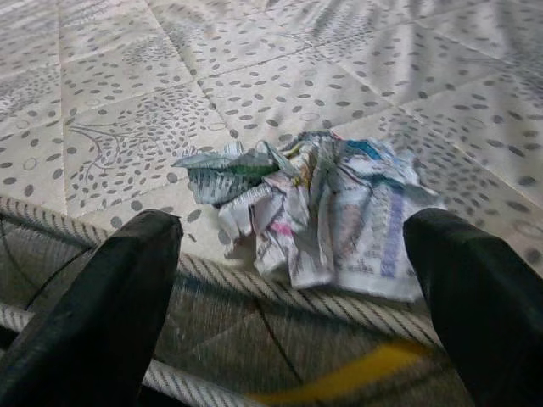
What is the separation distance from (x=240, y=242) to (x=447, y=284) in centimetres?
9.0

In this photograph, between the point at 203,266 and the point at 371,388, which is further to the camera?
the point at 203,266

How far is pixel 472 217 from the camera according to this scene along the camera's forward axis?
148mm

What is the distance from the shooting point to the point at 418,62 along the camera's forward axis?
246mm

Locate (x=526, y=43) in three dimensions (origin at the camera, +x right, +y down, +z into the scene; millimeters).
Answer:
(185, -114, 250)

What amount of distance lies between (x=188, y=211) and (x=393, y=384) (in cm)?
11.1

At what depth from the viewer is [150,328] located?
0.078 metres

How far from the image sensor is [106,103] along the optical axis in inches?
9.74

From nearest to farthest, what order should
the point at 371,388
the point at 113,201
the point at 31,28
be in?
the point at 371,388
the point at 113,201
the point at 31,28

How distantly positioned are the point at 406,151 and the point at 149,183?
5.40 inches

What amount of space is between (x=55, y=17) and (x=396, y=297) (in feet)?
1.576

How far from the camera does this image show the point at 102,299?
0.060 meters

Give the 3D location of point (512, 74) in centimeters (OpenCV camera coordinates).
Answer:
(15.7, -8.2, 22.4)

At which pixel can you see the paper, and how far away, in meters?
(310, 213), 0.131 meters

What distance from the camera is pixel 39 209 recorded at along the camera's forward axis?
0.179 metres

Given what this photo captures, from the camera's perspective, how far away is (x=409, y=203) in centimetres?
13.5

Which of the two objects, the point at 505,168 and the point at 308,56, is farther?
the point at 308,56

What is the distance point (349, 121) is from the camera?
8.04 inches
